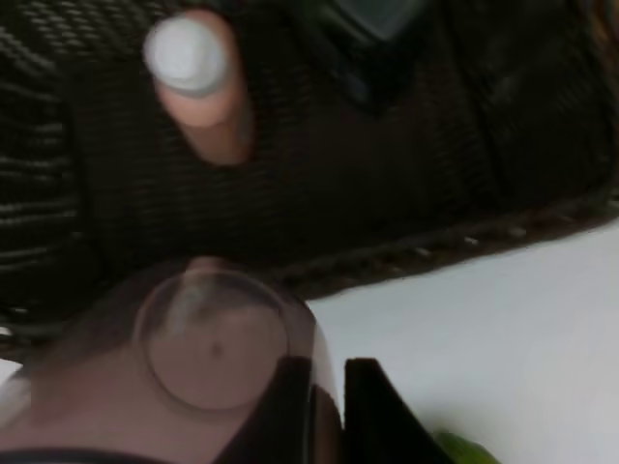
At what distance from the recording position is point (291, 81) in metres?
0.331

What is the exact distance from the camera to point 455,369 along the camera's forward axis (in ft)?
0.989

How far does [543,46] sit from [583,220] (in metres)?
0.099

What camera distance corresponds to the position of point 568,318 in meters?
0.311

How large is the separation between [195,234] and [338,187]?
0.083m

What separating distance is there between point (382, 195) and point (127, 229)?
0.464 feet

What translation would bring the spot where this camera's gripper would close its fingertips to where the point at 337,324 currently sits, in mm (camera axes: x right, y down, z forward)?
(8, 15, 171)

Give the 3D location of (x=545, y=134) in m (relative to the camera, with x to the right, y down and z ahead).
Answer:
(0.119, -0.051, 0.304)

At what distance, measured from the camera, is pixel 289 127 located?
32.9cm

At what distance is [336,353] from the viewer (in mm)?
296

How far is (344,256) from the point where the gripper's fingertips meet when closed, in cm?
15.7

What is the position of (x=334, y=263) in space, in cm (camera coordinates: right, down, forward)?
(0.9, 1.3, 27.8)

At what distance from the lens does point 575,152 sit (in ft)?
0.945

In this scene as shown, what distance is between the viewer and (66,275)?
0.300 m

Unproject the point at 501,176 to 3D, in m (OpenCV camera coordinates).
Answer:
(0.103, -0.032, 0.324)

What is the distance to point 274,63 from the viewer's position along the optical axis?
1.086 feet

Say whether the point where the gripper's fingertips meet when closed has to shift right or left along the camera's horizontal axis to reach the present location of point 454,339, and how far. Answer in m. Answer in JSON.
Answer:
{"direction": "right", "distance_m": 0.068}

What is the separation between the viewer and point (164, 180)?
32.6 centimetres

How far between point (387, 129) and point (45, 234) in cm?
19.0

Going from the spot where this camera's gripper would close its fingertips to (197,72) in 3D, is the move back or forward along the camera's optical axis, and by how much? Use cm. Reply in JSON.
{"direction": "forward", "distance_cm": 11.7}

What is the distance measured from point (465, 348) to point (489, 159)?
0.105 metres

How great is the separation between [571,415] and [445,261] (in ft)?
0.371
